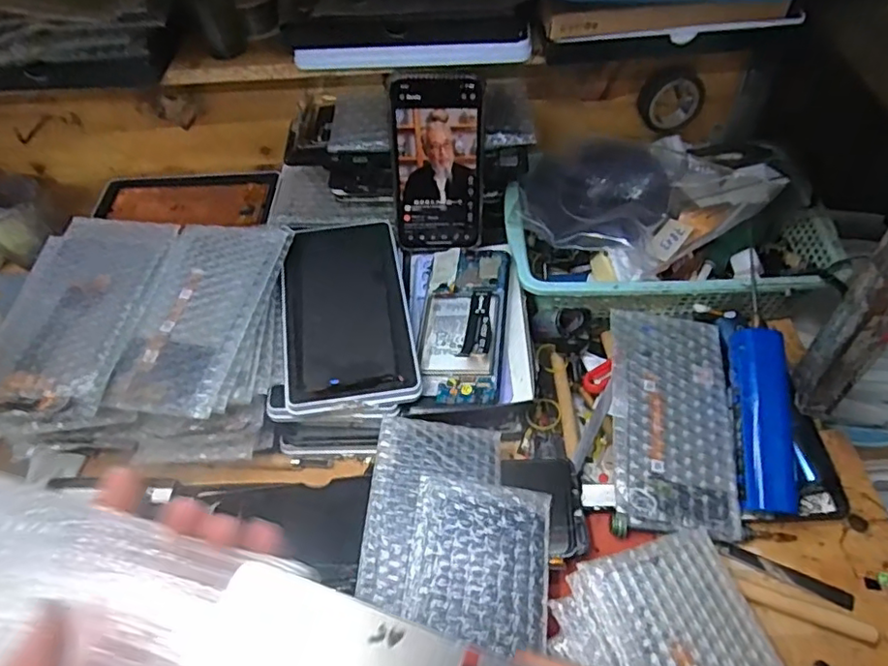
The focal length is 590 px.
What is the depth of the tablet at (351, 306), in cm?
48.7
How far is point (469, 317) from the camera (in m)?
0.487
